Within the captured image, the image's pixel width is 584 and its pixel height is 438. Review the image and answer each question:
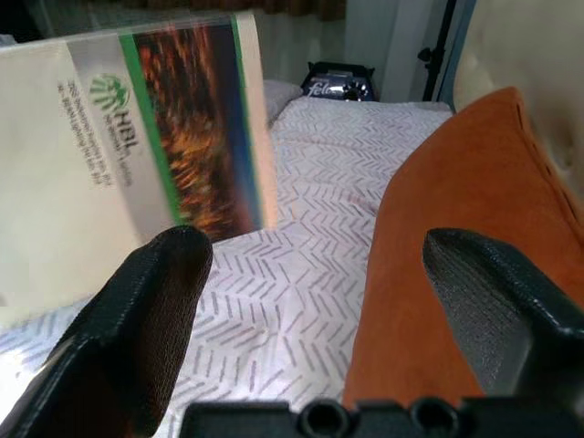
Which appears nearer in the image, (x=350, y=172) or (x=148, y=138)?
(x=148, y=138)

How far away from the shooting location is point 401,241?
36.8cm

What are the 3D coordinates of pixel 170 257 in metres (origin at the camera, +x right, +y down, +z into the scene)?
(-0.026, 0.009, 0.081)

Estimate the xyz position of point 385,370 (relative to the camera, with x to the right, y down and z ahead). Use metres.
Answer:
(0.071, 0.113, 0.276)

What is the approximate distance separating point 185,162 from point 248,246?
0.23 meters

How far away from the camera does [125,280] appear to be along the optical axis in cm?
7.0

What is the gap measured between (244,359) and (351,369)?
11.2 centimetres

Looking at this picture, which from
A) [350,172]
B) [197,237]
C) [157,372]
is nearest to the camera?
[157,372]

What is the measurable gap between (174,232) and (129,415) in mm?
42

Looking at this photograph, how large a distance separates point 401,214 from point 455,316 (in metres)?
0.33

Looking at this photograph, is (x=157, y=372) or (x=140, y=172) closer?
(x=157, y=372)

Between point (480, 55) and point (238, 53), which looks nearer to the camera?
point (238, 53)

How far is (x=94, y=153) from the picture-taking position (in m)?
0.27

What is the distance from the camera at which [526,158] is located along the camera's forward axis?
351 mm

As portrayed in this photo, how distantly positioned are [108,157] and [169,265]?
239 mm

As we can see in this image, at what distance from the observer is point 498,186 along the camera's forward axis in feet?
1.04

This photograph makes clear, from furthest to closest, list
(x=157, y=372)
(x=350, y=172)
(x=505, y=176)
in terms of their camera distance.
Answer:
1. (x=350, y=172)
2. (x=505, y=176)
3. (x=157, y=372)

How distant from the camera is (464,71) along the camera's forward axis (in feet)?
2.84

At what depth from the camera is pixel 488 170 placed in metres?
0.35

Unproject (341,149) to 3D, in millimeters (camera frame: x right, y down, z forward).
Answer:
(111, -149, 795)

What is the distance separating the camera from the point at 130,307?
0.212 feet

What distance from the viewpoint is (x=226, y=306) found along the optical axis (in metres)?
0.44

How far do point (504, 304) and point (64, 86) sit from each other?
0.938ft
